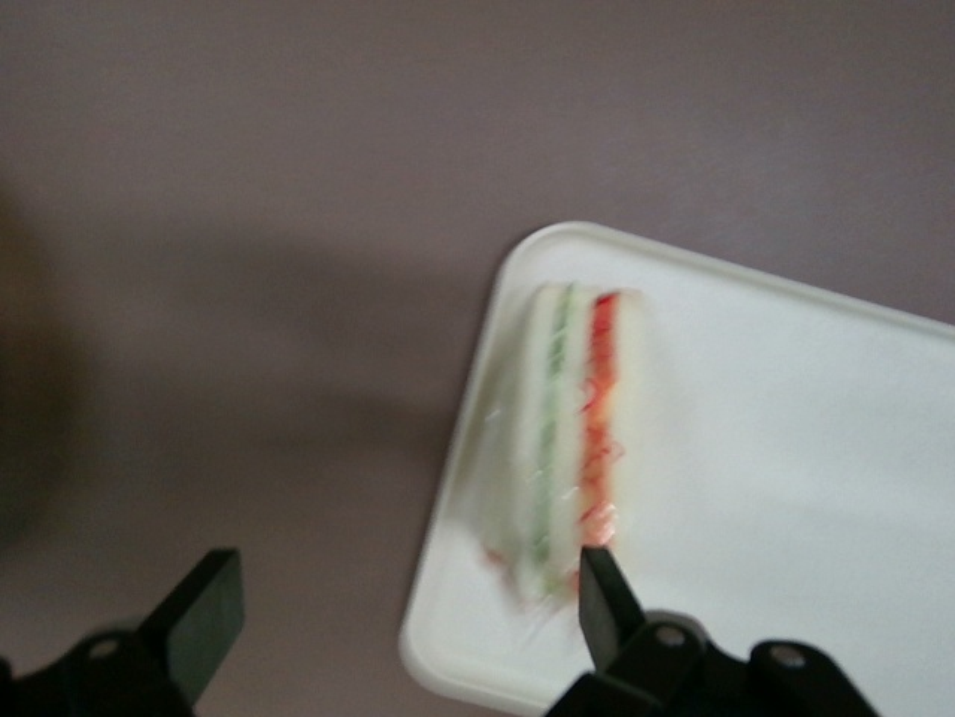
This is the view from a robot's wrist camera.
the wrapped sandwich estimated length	13.9 cm.
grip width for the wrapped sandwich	5.4 cm.
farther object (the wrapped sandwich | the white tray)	The white tray.
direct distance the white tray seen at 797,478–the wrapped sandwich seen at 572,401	14.9 cm.
